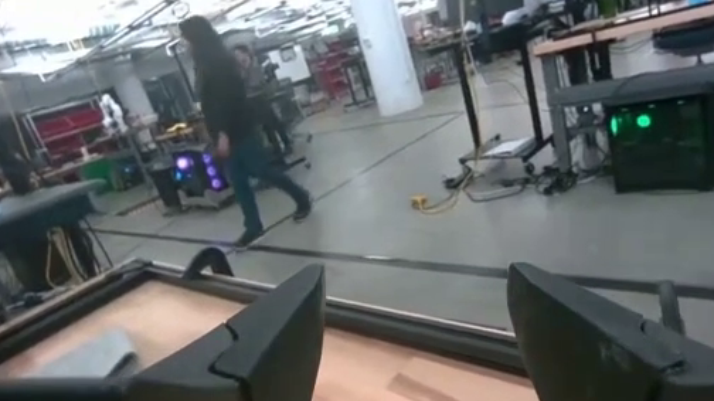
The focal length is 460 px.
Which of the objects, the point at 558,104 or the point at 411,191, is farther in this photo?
the point at 411,191

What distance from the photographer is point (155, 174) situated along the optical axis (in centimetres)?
491.7

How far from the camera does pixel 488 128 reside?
156.32 inches

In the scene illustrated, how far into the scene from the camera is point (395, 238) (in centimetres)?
279.5

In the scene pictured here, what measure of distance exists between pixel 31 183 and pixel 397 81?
184.72 inches

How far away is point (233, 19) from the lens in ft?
17.944

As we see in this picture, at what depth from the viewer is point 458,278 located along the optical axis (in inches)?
85.02

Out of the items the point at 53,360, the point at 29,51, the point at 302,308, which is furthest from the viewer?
the point at 29,51

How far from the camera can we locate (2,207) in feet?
3.574

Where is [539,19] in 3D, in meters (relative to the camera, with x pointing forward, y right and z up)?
(2.770, 1.119, 1.113)

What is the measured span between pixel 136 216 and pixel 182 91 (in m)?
1.494

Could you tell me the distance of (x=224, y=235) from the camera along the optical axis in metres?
3.756

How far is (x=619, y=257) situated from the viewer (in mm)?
1872

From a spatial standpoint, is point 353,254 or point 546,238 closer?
point 546,238

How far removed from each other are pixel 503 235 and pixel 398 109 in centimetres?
360.6

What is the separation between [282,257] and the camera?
3041 millimetres

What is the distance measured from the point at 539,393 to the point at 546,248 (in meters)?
2.210

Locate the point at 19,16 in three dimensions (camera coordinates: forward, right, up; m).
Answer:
(4.781, -3.459, 1.887)

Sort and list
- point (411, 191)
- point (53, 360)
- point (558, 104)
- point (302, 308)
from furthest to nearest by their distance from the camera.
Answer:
point (411, 191)
point (558, 104)
point (53, 360)
point (302, 308)

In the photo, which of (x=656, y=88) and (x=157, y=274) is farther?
(x=656, y=88)

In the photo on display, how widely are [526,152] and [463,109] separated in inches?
91.60

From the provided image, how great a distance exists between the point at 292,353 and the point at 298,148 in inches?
214.27

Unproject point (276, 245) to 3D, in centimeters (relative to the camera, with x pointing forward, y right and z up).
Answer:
(325.9, -56.0, -31.9)
